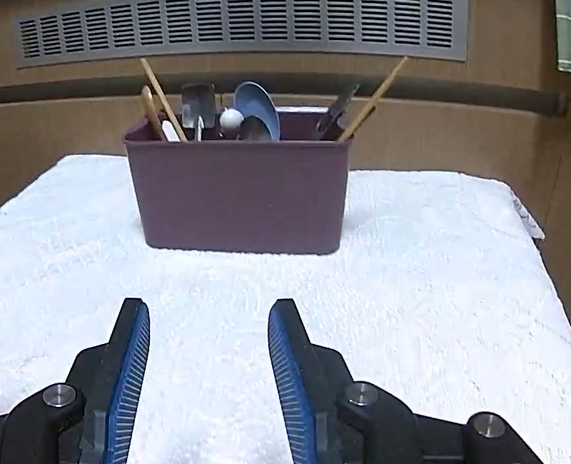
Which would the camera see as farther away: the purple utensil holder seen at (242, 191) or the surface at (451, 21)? surface at (451, 21)
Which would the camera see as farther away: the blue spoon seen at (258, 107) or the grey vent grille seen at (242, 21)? grey vent grille
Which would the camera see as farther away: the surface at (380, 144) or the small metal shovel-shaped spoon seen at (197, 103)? surface at (380, 144)
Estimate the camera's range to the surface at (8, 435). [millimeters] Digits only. 61
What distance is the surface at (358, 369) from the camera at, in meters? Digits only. 0.277
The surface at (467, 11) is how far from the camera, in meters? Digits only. 0.416
